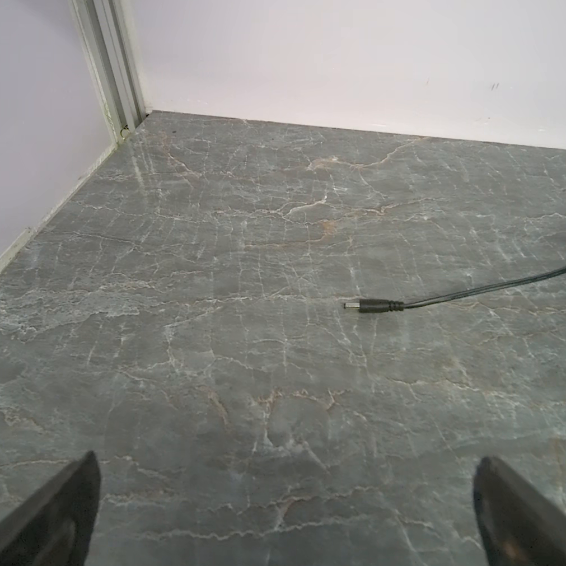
Input: Which way should I jog the tool to line it up with the barrel plug @ (372, 306), left or right?
Output: right
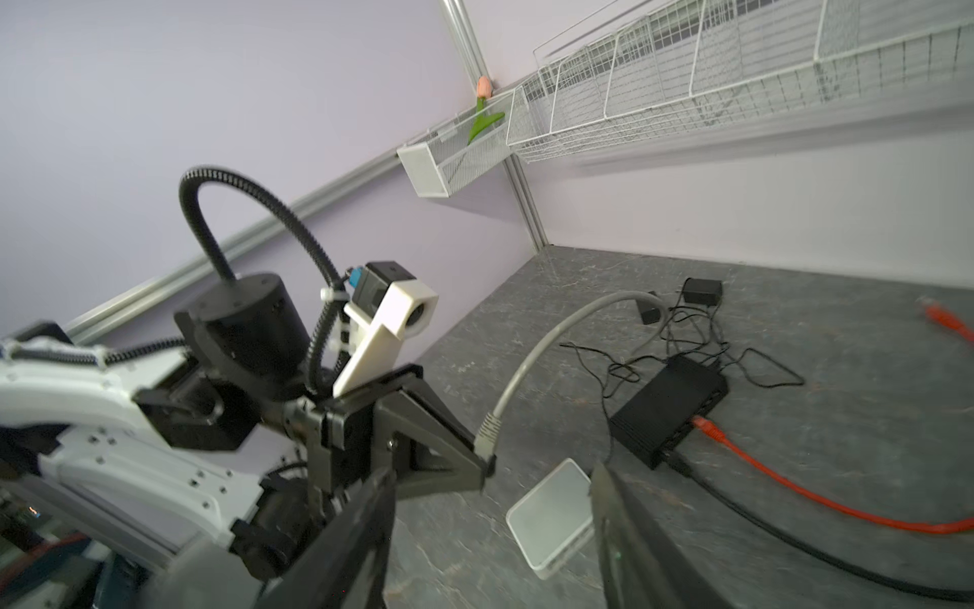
Input: Which way should I jog the tool to line it up with the white box @ (553, 516), left or right?
Output: right
